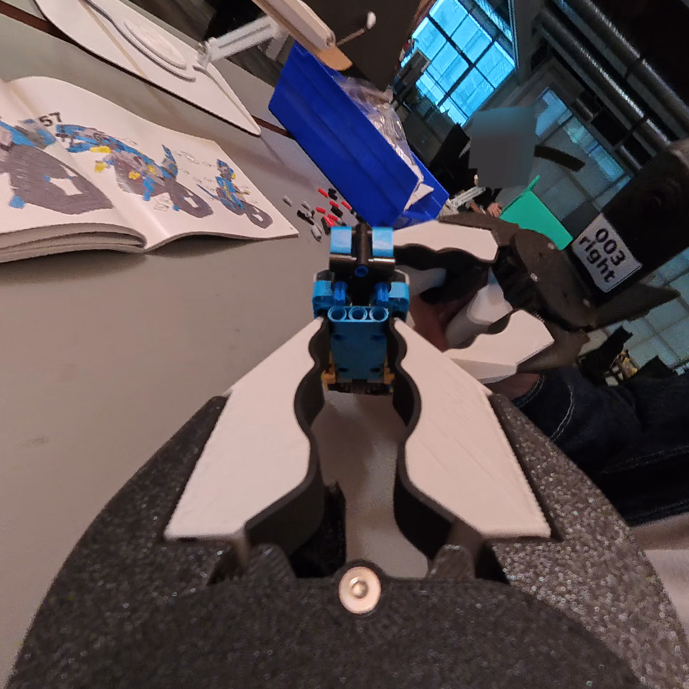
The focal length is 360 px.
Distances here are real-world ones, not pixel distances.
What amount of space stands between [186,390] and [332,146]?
49.9 centimetres

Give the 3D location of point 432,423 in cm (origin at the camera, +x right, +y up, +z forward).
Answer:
(2.1, -1.9, 8.4)

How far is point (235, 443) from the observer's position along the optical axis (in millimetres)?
80

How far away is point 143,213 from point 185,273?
0.133ft

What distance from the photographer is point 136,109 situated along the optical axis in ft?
1.056

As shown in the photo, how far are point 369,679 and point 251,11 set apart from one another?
286.8cm

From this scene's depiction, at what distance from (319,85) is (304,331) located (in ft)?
1.832

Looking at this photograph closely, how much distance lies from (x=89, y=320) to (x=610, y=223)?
0.276 m

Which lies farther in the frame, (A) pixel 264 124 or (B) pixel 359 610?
(A) pixel 264 124

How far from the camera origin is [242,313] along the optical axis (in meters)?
0.248

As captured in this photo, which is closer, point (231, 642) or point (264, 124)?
point (231, 642)

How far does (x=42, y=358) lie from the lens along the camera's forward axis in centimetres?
15.1

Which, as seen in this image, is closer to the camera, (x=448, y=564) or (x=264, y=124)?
(x=448, y=564)

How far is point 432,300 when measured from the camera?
0.234m

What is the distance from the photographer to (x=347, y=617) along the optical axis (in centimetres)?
4.8

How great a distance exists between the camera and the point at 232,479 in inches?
2.85

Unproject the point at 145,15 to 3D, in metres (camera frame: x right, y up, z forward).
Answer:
(-0.245, 0.407, 0.479)

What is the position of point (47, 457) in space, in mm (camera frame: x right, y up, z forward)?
(-103, -40, 132)

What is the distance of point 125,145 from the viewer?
252 mm

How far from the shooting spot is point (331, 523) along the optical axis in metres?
0.189

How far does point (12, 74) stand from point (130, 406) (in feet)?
0.801
